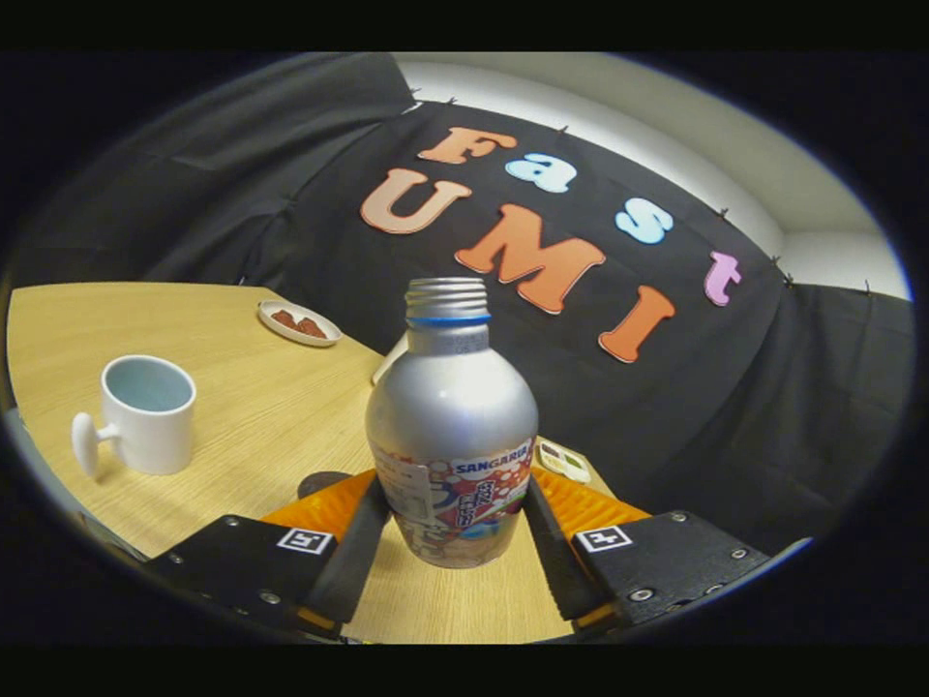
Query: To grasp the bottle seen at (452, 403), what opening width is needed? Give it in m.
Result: My estimate is 0.064 meters.
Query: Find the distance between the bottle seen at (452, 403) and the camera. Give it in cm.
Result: It's roughly 10.0 centimeters from the lens.
